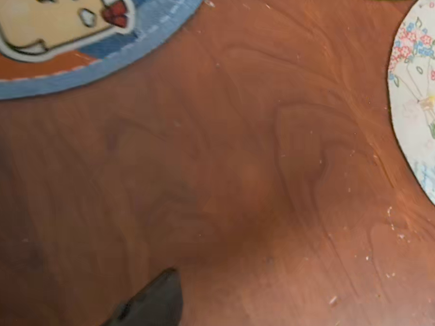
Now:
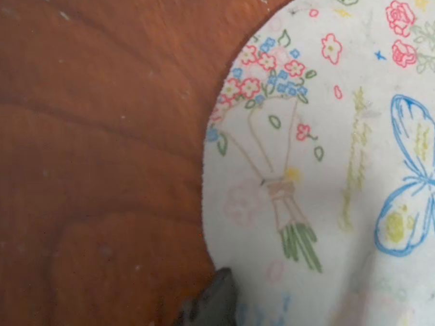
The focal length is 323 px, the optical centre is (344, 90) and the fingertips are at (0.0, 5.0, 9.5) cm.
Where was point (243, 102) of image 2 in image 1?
[403, 59]
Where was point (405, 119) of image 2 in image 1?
out of view
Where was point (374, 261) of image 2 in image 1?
out of view
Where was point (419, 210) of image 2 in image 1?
out of view
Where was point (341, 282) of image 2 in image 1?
out of view
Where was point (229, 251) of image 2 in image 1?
[406, 133]
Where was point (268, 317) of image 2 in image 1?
[428, 165]
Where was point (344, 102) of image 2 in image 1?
out of view
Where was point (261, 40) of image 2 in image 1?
[406, 24]
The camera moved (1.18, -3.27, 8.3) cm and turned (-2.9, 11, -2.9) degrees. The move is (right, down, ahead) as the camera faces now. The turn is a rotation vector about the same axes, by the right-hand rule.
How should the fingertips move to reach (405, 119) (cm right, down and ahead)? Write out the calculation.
Match in image 1: out of view, so can't triangulate
Depth by eye ≈ 13.6 cm
Right of the camera = (x - centre x) * depth / focal length = (405 - 344) * 13.6 / 323 = 2.6 cm
Down from the camera = (y - centre y) * depth / focal length = (119 - 90) * 13.6 / 323 = 1.2 cm
Offset = (right, down, depth) - fingertips = (2.6, 1.2, 13.6) - (0.0, 5.0, 9.5) = (2.6, -3.8, 4.1) cm
Between the fingers? no
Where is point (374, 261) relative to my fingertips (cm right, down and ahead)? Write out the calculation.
Match in image 1: out of view, so can't triangulate
Depth by eye ≈ 11.9 cm
Right of the camera ≈ 1.1 cm
Down from the camera ≈ 5.9 cm
Offset = (right, down, depth) - fingertips = (1.1, 5.9, 11.9) - (0.0, 5.0, 9.5) = (1.1, 0.9, 2.4) cm
Between the fingers? no
